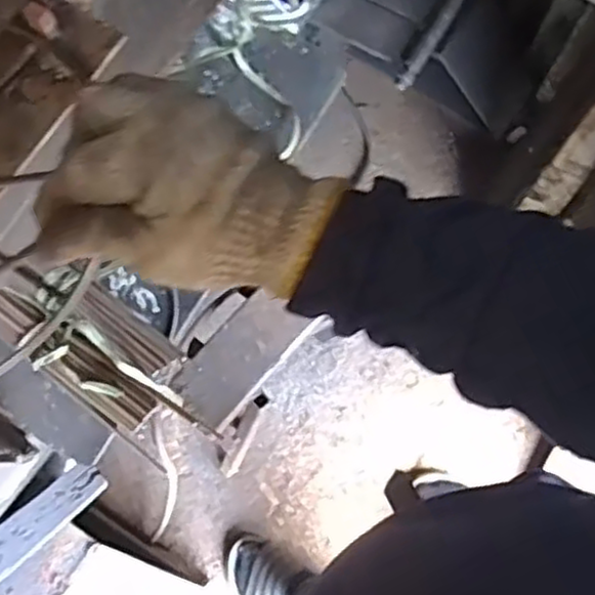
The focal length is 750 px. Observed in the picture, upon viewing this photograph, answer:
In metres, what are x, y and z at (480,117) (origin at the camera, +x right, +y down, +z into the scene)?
(0.314, -0.309, 1.268)

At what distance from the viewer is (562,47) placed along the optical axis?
1.17m

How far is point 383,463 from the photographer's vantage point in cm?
131.2

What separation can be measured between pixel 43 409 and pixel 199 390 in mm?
204

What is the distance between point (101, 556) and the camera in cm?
125.2

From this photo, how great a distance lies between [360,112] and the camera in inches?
55.20

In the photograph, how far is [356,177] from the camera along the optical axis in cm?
139.3

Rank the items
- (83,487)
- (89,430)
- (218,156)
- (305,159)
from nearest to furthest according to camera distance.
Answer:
(218,156)
(89,430)
(83,487)
(305,159)

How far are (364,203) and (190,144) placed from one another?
85 mm

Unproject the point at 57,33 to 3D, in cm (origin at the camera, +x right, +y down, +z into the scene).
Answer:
(-13.3, -14.7, 42.0)

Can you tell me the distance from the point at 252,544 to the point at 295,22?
2.704 ft

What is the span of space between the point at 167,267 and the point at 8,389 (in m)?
0.68

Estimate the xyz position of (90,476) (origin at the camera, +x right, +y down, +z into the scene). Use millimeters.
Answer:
(-288, 249, 1067)

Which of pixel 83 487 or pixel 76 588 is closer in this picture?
pixel 83 487

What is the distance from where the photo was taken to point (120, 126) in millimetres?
340

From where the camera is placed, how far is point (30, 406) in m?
0.95

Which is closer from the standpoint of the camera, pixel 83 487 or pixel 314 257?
pixel 314 257

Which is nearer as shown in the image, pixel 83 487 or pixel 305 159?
pixel 83 487

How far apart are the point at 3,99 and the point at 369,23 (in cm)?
71.8

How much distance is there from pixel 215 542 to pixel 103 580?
188 millimetres

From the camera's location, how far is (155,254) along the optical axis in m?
0.36

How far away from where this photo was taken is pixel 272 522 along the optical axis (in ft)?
4.27

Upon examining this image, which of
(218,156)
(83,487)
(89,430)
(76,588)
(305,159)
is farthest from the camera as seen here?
(305,159)
